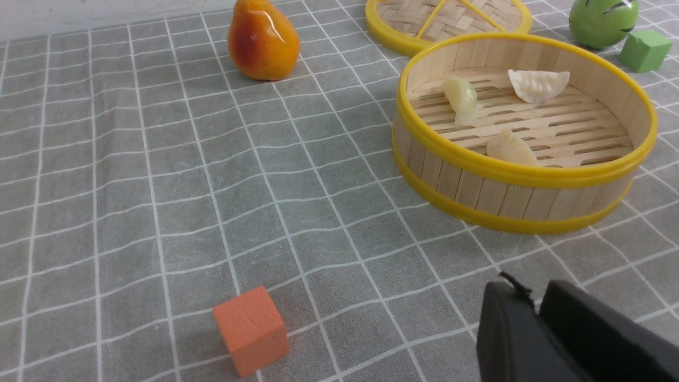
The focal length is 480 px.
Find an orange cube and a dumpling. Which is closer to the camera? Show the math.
Orange cube: at (248, 319), depth ≈ 29.5 cm
Dumpling: at (538, 85), depth ≈ 46.6 cm
Compare the depths: 29.5 < 46.6
Closer: orange cube
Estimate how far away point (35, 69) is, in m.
0.57
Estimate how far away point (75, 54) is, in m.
0.59
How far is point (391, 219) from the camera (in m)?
0.40
